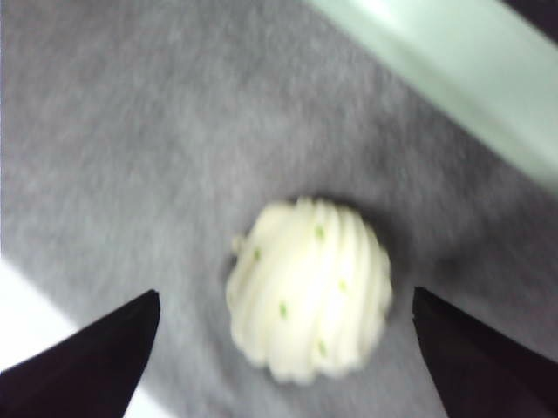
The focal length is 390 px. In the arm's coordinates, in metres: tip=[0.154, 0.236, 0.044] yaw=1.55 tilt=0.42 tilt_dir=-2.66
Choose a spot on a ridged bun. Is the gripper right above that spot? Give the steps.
Ridged bun: at (309, 290)
Going straight down, the gripper lands at: (289, 302)
Gap right in the image ≈ 0.008 m
Gap up in the image ≈ 0.006 m
Image right, in the arm's axes = (cos(yaw), sin(yaw)) = (cos(1.55), sin(1.55)) = (0.021, 1.000)
Image up, in the arm's axes = (-sin(yaw), cos(yaw)) = (-1.000, 0.021)
Move = gap right × image right + gap up × image up = 0.008 × (0.021, 1.000) + 0.006 × (-1.000, 0.021) = (-0.006, 0.008) m
Goal = tip + move = (0.154, 0.236) + (-0.006, 0.008) = (0.148, 0.244) m
Distance to move = √((-0.006)² + 0.008²) = 0.010 m
Lined up (within 0.02 m)? 0.010 < 0.02, so yes
